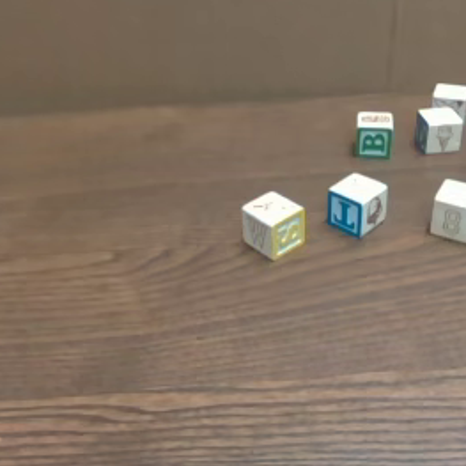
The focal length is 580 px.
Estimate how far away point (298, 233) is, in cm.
39.0
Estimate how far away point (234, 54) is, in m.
0.611
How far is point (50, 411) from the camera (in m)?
0.288
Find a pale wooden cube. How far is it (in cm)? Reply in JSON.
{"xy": [459, 199], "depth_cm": 38.2}
